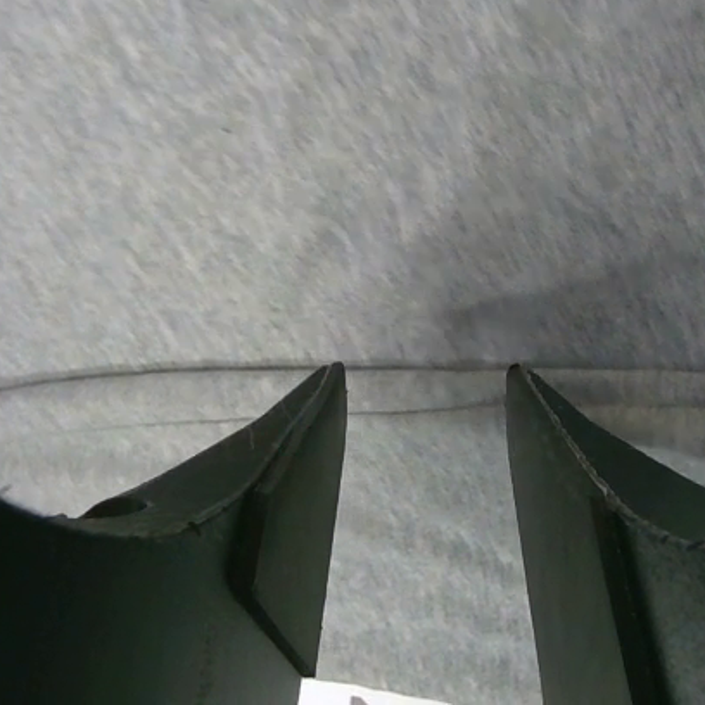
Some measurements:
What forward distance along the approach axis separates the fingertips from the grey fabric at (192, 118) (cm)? 5.9 centimetres.
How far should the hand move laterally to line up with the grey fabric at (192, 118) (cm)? Left by 5.7 centimetres.
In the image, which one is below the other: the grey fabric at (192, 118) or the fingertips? The fingertips.
